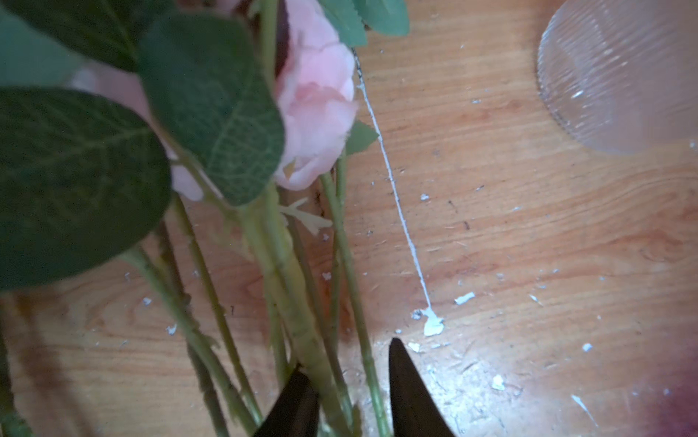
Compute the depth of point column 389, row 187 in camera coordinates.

128 mm

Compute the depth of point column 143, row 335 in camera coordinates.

125 mm

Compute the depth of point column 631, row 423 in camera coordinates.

128 mm

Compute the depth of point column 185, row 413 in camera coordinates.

124 mm

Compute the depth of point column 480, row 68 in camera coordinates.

131 mm

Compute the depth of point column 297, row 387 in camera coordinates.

71 mm

